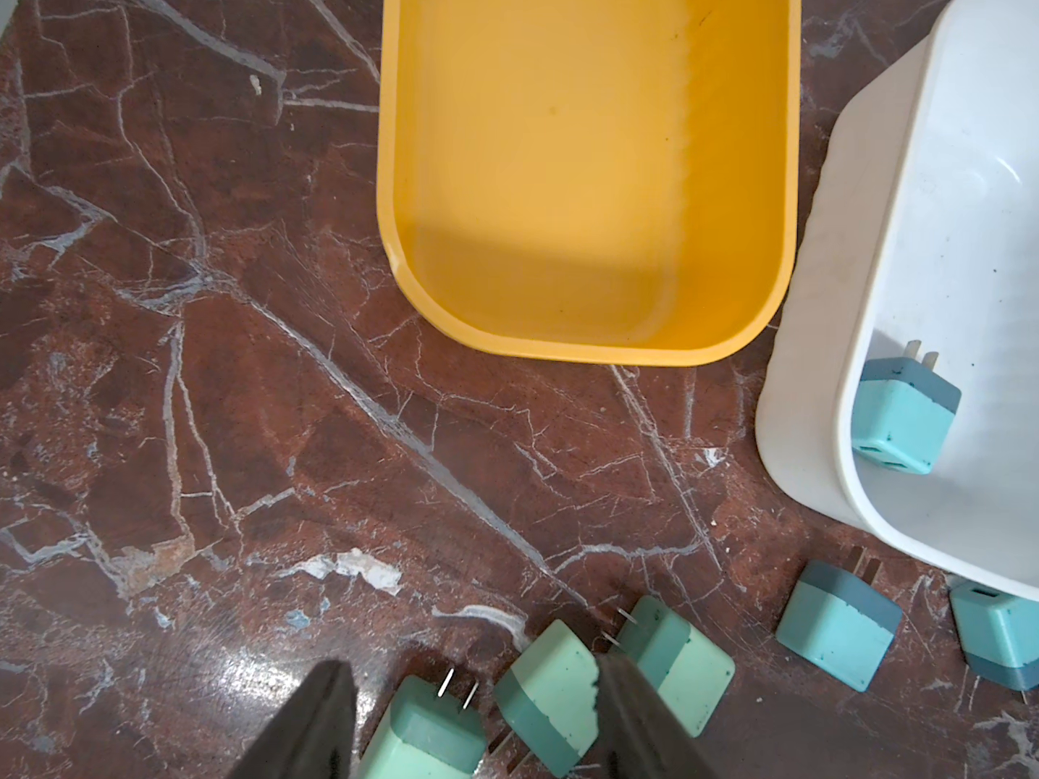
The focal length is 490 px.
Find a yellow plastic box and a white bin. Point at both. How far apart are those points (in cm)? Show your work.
Yellow plastic box: at (589, 108), depth ≈ 24.5 cm
White bin: at (990, 228), depth ≈ 28.8 cm
Difference across the image ≈ 25.2 cm
Depth difference = 28.8 - 24.5 = 4.3 cm
Straight-line distance = √(difference across the image² + depth difference²) = √(25.2² + 4.3²) = 25.6 cm
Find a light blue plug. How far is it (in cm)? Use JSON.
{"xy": [1014, 638], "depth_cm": 25.7}
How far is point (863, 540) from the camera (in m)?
0.273
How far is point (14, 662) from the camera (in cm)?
20.1
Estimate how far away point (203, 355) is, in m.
0.216
